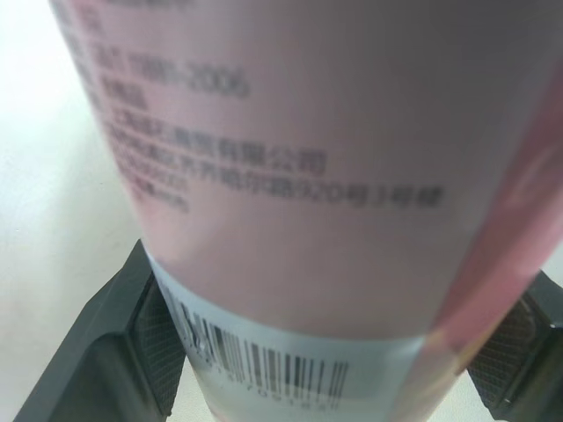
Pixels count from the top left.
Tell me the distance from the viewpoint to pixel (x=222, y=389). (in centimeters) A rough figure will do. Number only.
7
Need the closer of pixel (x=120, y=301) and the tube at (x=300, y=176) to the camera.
tube at (x=300, y=176)
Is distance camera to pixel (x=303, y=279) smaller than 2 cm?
No
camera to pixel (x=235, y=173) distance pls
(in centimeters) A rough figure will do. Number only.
4
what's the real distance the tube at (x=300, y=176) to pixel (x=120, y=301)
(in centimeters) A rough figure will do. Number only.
4
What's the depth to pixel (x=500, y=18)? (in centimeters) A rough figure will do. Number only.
3
